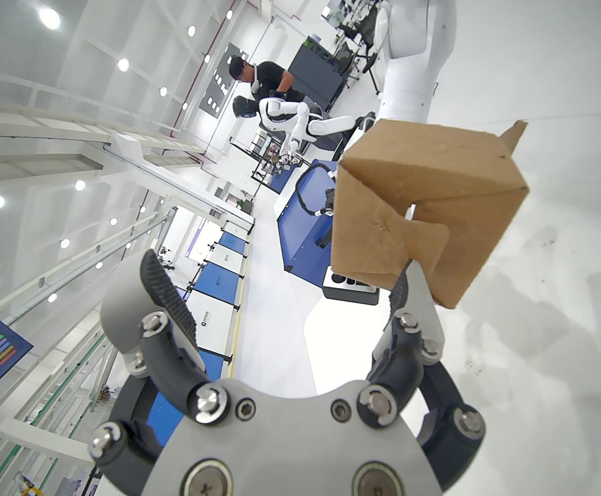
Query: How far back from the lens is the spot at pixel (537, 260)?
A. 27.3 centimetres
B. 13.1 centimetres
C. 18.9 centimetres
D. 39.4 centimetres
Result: A. 27.3 centimetres
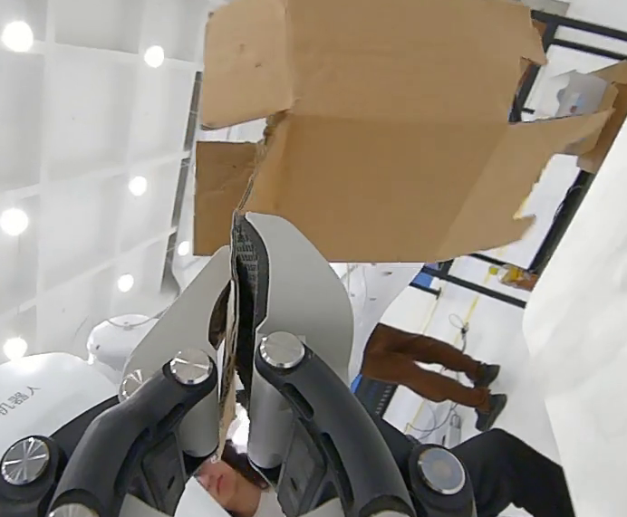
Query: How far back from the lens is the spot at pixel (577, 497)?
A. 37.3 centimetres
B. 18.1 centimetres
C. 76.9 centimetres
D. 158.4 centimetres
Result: A. 37.3 centimetres
